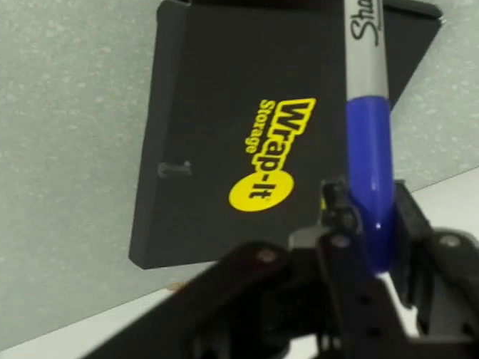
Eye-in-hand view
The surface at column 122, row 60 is 0 millimetres above the tabletop.
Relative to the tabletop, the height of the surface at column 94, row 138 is 0 millimetres.
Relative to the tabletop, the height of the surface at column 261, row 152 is 48 millimetres.
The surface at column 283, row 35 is 43 millimetres above the tabletop.
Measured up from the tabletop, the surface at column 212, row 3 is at 54 millimetres.
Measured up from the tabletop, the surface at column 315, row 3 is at 31 millimetres.
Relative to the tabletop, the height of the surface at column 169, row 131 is 63 millimetres.
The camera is 291 millimetres above the tabletop.
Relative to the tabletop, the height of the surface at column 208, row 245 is 58 millimetres.
